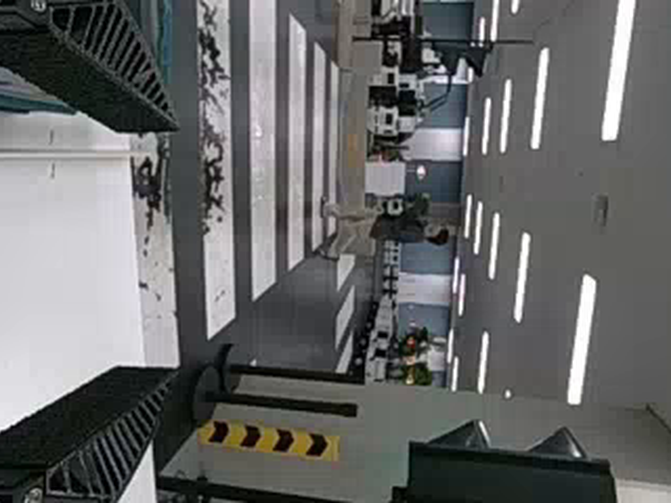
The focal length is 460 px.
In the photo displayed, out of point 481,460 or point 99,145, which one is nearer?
point 99,145

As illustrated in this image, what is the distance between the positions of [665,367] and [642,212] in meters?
1.059

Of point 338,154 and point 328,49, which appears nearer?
point 328,49

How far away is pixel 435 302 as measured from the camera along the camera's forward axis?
14.057 metres

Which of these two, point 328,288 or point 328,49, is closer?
point 328,49

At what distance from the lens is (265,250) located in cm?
356.6

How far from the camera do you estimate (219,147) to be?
8.666 ft

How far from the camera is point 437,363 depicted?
44.309 ft

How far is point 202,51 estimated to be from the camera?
7.759ft

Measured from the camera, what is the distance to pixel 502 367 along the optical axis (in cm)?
721.2

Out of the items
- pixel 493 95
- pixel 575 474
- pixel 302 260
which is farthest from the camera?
pixel 493 95

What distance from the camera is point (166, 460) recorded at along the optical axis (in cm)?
225.1

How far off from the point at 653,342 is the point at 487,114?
816.9cm

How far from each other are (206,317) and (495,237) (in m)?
6.935

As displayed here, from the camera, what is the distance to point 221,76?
8.542 feet

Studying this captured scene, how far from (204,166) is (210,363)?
1.147 metres

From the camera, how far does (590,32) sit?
14.125ft

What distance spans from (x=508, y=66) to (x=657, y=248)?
20.628 ft

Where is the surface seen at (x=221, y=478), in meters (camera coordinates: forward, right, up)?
(2.623, -0.660, -1.316)

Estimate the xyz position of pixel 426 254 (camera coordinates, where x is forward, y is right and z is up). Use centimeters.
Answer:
(1399.9, 280.5, -9.5)

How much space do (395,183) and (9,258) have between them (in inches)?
346.07

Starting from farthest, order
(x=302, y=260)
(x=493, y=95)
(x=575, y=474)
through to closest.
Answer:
(x=493, y=95)
(x=302, y=260)
(x=575, y=474)

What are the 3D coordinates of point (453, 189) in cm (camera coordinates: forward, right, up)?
(1302.6, 340.0, 178.1)
